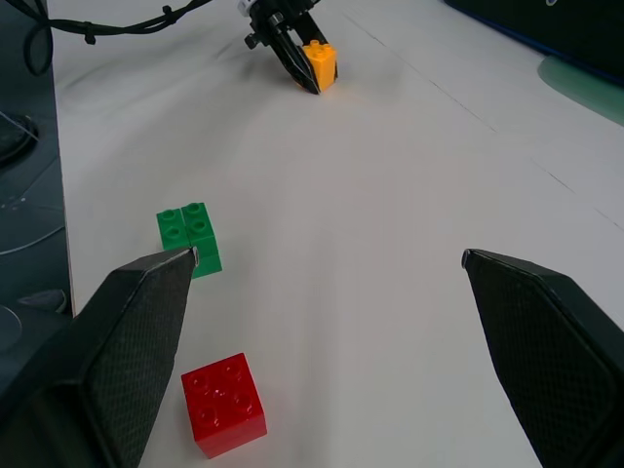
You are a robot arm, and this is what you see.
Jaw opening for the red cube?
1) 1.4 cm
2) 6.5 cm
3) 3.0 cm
3) 3.0 cm
